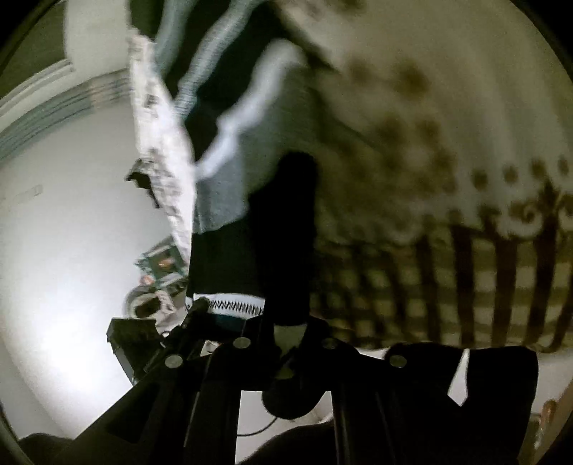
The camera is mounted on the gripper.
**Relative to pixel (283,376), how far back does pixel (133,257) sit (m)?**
1.39

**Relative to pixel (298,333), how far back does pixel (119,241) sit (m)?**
1.33

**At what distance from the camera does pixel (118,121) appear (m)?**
1.36

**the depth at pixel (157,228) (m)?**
1.60

